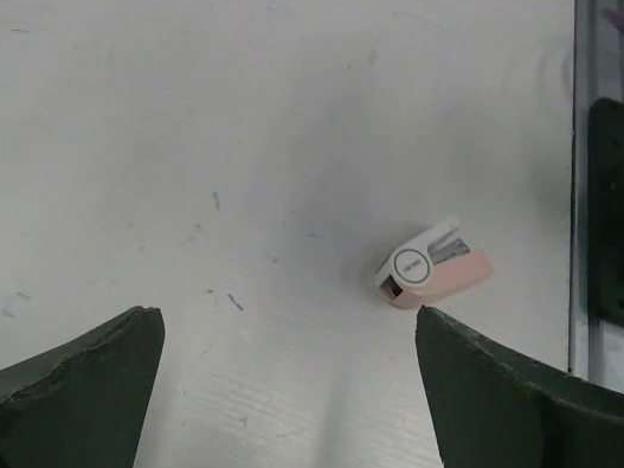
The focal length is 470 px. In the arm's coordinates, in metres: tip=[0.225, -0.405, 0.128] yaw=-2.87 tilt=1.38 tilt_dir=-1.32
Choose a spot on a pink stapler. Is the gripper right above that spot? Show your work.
Pink stapler: pixel (431, 267)
Spot straight below the gripper: (262, 395)
Offset right in the image: about 0.089 m
Offset up in the image: about 0.067 m
Image right, in the arm's axes = (cos(yaw), sin(yaw)) = (cos(-2.87), sin(-2.87)) = (-0.963, -0.268)
Image up, in the arm's axes = (-sin(yaw), cos(yaw)) = (0.268, -0.963)
Move = offset right * image right + offset up * image up = 0.089 * (-0.963, -0.268) + 0.067 * (0.268, -0.963) = (-0.068, -0.088) m
Target = tip + move = (0.225, -0.405) + (-0.068, -0.088) = (0.157, -0.493) m
Distance to move = sqrt((-0.068)^2 + (-0.088)^2) = 0.111 m
Lined up (within 0.02 m)? 0.111 >= 0.02, so no
